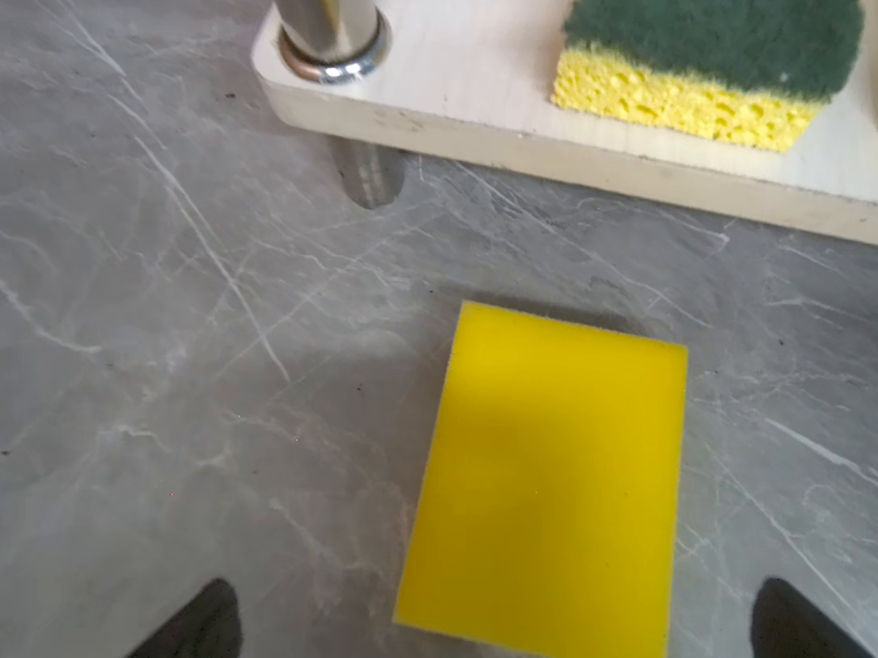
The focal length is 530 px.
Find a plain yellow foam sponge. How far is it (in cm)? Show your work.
Position in the image: (541, 557)
Opposite edges: (428, 463), (675, 516)
Span in pixels = sqrt((675 - 428)**2 + (516 - 463)**2) = 253 px
Physical span ~ 6.9 cm
Distance = focal length * physical span / span in pixels = 530 * 6.9 / 253 = 14.5 cm
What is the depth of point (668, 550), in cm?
14.3
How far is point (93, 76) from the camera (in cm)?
22.3
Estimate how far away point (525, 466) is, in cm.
14.9
